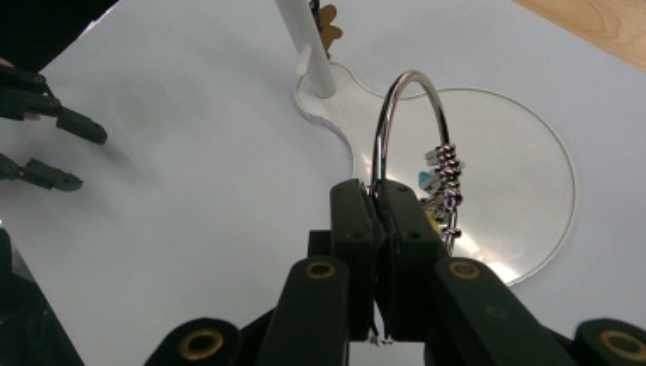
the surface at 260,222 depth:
0.33 metres.
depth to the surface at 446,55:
0.34 metres.
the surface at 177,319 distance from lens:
0.32 metres.
